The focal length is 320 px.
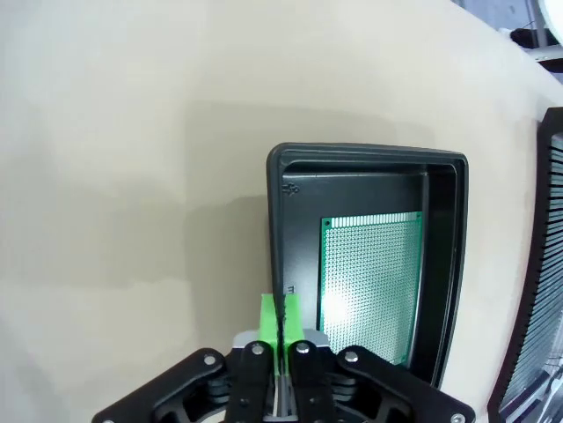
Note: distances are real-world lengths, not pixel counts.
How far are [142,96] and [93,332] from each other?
14.0 cm

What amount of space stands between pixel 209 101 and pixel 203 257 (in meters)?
0.089

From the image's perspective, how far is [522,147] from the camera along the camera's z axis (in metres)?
0.284

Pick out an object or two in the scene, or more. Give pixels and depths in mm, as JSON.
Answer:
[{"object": "BCB", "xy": [369, 286], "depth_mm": 177}]

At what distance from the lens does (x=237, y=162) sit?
0.177m

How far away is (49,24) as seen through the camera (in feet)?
0.407

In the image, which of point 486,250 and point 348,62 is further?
point 486,250

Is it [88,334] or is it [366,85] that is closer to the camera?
[88,334]

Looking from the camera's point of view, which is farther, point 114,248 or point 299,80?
point 299,80

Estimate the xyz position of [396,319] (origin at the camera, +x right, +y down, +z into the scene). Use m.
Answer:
(0.073, 0.066, 0.186)

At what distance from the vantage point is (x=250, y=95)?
0.572ft

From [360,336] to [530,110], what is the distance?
34.7 centimetres

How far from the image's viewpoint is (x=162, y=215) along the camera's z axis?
0.166m

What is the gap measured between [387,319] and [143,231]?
0.154 metres

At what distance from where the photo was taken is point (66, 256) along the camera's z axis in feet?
0.487

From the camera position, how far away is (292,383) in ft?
0.297

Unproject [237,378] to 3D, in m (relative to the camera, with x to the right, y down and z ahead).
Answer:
(-0.014, 0.052, 0.093)

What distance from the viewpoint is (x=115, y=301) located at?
162mm
